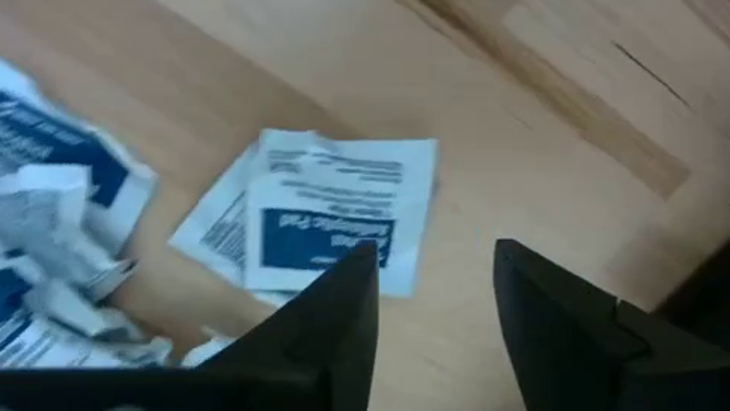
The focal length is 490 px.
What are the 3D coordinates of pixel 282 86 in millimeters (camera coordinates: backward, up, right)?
(-132, 32, -22)

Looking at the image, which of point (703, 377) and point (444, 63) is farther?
point (444, 63)

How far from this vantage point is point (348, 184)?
0.445 feet

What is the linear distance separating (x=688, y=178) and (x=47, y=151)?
18.0cm

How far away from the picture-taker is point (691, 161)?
13.2 centimetres

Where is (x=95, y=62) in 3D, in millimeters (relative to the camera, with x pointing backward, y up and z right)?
(-132, 38, -71)

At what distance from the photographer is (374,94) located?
0.13 meters

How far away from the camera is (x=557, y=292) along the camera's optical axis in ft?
0.25

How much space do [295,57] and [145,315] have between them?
100mm

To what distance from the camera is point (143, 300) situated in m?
0.17

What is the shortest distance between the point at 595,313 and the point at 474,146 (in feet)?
0.24

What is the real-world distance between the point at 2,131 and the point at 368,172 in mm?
98

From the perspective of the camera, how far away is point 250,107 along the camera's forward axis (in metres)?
0.14

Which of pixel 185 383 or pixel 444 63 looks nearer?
pixel 185 383

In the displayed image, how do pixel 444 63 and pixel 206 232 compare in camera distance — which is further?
pixel 206 232

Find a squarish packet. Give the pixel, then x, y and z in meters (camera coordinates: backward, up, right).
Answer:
(321, 223), at (-0.142, -0.005, -0.012)

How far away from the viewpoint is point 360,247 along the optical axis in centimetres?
10.1

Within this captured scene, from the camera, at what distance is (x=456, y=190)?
0.14 m
